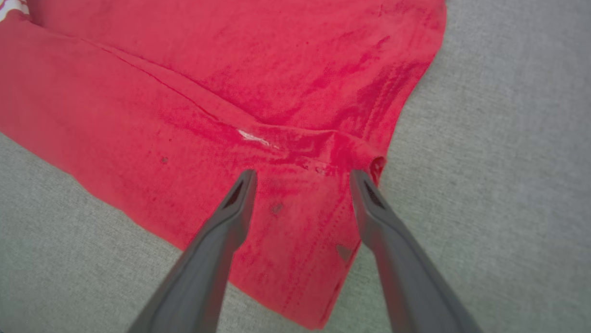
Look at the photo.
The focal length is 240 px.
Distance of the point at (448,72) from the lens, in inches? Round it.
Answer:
6 inches.
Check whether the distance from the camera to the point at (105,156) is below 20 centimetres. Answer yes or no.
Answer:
Yes.
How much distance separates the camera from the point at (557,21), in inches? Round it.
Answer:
6 inches.
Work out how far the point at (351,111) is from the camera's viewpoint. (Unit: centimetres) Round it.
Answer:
14 centimetres.
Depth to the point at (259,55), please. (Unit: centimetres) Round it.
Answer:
15 centimetres.
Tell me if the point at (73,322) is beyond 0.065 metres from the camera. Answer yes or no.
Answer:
Yes.
